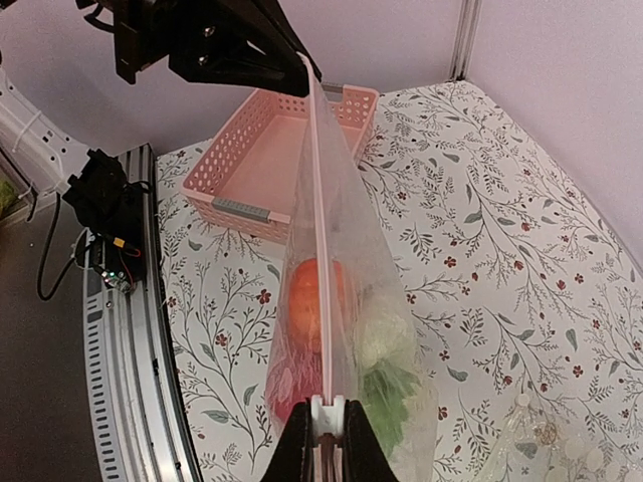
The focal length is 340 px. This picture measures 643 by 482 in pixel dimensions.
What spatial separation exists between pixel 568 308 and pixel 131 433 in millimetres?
594

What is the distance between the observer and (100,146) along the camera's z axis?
57.5cm

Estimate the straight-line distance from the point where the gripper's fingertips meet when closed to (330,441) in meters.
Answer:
0.012

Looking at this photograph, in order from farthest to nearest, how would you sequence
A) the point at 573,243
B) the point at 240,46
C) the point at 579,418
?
1. the point at 573,243
2. the point at 579,418
3. the point at 240,46

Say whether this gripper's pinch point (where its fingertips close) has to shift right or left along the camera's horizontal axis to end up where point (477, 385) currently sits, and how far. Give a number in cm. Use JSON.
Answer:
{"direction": "right", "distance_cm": 17.9}

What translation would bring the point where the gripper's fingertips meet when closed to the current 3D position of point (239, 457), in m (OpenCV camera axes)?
(-0.093, 0.187, 0.223)

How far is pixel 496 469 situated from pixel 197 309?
41.4 cm

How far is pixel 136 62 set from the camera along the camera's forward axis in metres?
0.145

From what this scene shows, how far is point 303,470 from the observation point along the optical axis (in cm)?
6.1

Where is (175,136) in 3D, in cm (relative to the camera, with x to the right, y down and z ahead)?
(-30.3, -21.1, 63.7)

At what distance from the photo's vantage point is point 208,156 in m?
0.469

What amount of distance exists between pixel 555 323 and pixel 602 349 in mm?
90

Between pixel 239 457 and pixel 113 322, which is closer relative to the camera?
pixel 239 457

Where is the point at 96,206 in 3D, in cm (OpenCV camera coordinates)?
(-29.3, -4.2, 37.6)

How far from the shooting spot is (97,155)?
37.3 centimetres

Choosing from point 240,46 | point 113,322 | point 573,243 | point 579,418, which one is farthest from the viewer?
point 573,243

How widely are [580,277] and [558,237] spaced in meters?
0.074

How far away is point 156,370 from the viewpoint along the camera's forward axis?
376 millimetres

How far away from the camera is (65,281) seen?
446mm

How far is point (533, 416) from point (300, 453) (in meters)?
0.392

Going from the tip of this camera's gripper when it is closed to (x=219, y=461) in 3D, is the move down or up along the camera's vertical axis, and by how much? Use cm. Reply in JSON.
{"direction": "down", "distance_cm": 19.4}

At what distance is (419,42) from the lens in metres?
0.651

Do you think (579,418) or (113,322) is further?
(113,322)

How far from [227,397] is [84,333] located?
0.793ft

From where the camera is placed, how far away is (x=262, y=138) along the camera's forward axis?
0.594m

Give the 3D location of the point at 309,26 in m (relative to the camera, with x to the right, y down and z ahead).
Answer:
(-0.024, -0.394, 0.552)

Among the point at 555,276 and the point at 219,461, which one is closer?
the point at 219,461
